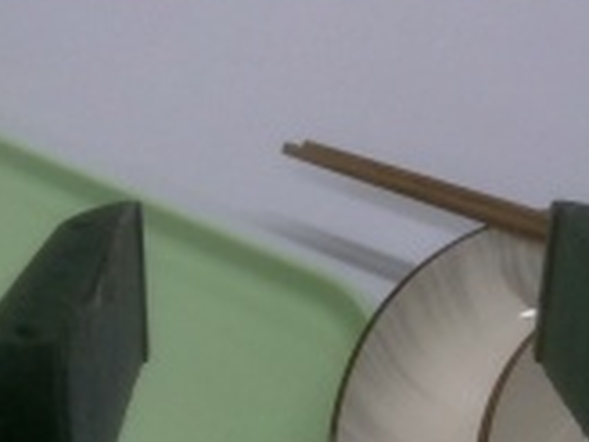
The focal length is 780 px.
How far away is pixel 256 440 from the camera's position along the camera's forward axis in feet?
0.746

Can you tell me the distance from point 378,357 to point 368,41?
181 mm

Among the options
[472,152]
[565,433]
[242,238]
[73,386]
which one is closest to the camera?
[73,386]

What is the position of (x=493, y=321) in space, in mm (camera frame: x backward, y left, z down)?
(-244, -62, 31)

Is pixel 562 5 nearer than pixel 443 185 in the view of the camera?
No

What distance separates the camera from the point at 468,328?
0.792ft

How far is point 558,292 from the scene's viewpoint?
0.098m

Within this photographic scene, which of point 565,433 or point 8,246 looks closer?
point 565,433

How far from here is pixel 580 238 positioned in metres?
0.092

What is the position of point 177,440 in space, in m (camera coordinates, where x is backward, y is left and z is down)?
(-0.230, 0.035, 0.065)

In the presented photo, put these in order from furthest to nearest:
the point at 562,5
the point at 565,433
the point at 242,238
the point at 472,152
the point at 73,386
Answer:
the point at 562,5 → the point at 472,152 → the point at 242,238 → the point at 565,433 → the point at 73,386

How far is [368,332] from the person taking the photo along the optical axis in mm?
224

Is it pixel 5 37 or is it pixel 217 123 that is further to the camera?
pixel 5 37

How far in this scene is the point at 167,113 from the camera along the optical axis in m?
0.333

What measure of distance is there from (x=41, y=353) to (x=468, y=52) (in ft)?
1.024

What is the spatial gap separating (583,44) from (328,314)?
0.187m

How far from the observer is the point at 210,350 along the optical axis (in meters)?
0.248

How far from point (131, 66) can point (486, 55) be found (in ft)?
0.528

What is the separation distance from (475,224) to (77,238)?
0.213 metres

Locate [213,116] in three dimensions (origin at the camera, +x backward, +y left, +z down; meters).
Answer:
(-0.330, 0.035, -0.044)

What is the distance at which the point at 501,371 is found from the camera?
9.17 inches

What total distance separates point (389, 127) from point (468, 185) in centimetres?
4.3

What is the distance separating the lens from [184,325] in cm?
25.6
